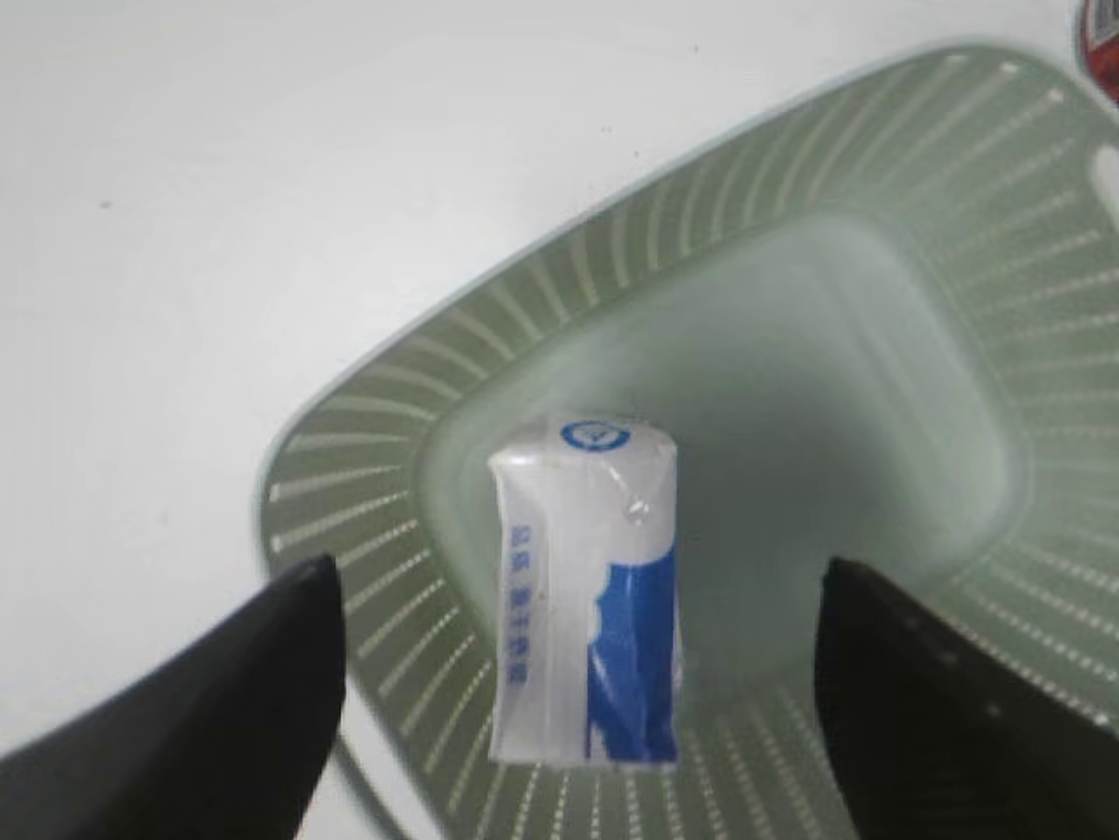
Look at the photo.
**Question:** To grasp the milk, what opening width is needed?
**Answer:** 0.035 m

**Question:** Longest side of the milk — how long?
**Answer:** 0.069 m

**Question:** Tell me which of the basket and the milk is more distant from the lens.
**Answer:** The basket

